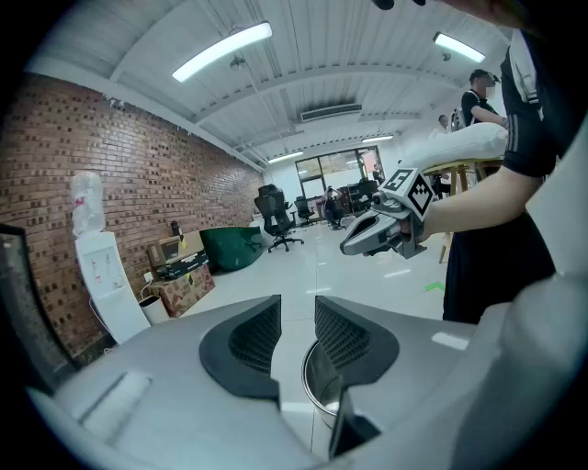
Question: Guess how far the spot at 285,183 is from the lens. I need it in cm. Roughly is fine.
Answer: It's about 520 cm away.

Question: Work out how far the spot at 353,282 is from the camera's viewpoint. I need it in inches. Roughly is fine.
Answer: The depth is 41 in.

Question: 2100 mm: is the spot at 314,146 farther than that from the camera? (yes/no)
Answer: Yes

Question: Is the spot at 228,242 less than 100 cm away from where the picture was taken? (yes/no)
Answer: No

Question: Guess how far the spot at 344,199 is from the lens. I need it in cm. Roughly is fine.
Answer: Somewhere near 432 cm.

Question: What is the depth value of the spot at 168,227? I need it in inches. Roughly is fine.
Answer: 54 in or so.

